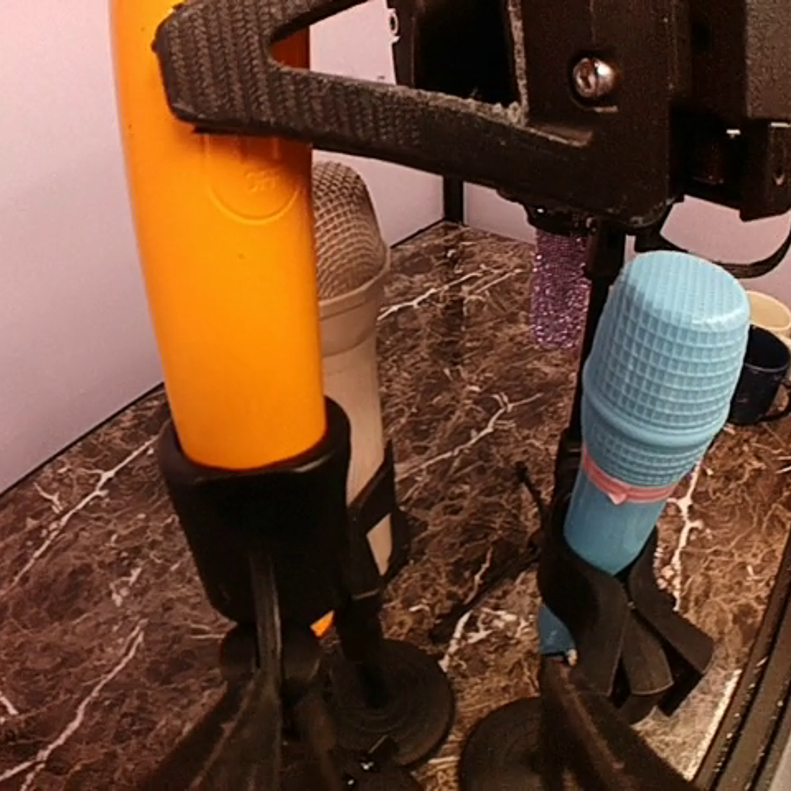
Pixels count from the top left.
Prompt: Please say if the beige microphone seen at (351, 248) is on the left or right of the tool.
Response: left

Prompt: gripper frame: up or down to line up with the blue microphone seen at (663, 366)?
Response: up

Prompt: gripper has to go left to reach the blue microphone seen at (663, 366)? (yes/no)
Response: No.

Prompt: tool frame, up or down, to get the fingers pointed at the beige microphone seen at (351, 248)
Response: up

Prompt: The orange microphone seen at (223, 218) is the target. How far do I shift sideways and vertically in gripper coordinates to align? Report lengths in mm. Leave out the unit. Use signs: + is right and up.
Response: (-29, 79)

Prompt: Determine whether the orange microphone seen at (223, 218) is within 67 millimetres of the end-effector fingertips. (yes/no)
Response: No.

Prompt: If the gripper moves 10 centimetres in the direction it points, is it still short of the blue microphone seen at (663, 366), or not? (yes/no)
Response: No.

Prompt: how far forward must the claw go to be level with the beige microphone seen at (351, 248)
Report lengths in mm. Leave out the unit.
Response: 106

